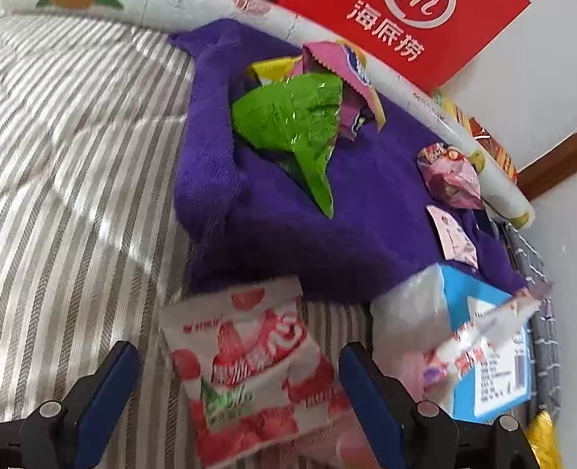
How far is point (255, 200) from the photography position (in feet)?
0.407

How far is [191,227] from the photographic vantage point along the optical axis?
0.358 ft

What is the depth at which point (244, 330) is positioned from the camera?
12.4 cm

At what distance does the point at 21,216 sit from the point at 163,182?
2.98 inches

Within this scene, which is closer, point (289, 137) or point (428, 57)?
point (289, 137)

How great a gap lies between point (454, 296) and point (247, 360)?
104 mm

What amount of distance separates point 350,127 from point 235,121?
3.24 inches

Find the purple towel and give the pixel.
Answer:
[346,224]

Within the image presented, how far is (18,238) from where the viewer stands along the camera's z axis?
9.8 cm

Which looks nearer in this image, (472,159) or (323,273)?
(323,273)

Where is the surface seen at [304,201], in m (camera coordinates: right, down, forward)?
(0.010, -0.020, 0.188)

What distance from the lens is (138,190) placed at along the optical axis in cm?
14.1

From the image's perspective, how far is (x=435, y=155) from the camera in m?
0.296

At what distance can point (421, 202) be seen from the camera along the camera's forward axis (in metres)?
0.281

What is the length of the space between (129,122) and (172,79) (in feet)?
0.199

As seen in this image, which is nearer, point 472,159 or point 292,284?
point 292,284

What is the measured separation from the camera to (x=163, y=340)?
115mm

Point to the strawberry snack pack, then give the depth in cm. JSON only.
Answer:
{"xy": [254, 367], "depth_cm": 10.9}

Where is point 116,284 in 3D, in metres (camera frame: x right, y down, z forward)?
(-0.072, 0.020, 0.115)
